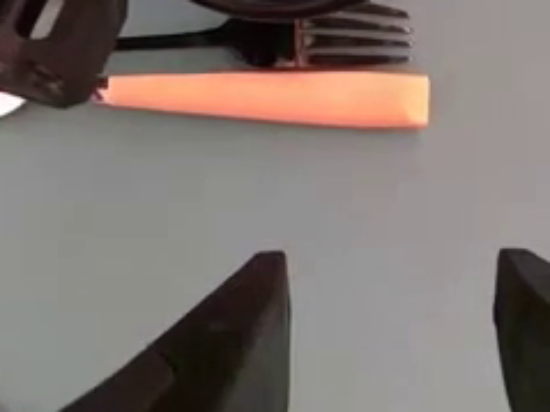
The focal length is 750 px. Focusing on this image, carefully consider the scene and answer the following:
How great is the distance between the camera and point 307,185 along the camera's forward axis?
0.879 ft

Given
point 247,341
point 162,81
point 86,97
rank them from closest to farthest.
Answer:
point 247,341 → point 86,97 → point 162,81

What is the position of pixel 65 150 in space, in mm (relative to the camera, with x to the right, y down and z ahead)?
(-73, -20, 266)

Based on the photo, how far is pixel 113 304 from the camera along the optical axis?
263mm

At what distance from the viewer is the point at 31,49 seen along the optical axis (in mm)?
177

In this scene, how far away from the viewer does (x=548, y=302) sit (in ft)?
0.28

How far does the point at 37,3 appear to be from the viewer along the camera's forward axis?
17.9 centimetres

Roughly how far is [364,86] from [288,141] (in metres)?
0.03

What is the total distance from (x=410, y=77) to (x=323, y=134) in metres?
0.04

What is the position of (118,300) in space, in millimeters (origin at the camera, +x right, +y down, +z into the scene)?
(-54, 32, 263)

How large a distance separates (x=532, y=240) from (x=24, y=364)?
0.18m

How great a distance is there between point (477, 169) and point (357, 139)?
4.5 cm

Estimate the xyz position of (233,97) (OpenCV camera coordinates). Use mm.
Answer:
(-14, -37, 257)

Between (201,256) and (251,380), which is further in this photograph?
(201,256)

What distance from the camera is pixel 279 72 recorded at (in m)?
0.26

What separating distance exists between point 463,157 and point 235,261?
0.09m

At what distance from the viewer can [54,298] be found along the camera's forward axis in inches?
10.33

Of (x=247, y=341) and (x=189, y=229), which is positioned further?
(x=189, y=229)

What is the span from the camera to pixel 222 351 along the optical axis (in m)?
0.08

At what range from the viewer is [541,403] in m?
0.09

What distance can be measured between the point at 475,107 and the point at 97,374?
0.16 metres

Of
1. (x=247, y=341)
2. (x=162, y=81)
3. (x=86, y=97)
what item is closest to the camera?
(x=247, y=341)

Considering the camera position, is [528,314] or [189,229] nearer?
[528,314]
